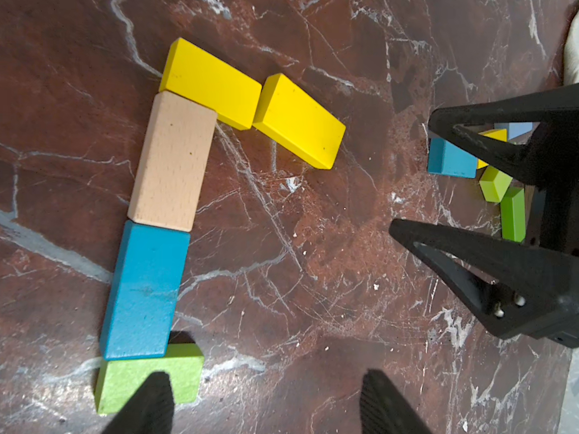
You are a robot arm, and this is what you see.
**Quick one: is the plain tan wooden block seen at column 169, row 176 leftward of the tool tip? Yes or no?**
yes

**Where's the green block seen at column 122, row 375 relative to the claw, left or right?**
left

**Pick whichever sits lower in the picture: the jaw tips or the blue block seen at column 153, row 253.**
the jaw tips

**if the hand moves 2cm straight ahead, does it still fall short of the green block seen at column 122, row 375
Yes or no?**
yes

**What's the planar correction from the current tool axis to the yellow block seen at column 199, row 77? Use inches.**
1.3in to the left, 2.4in up

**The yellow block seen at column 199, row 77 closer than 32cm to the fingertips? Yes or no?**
yes

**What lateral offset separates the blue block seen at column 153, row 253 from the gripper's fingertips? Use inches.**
2.1in to the left

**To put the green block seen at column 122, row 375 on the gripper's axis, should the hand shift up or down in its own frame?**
down

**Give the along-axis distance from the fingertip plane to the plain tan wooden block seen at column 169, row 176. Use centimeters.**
8.7cm

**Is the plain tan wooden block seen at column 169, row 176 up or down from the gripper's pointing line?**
up

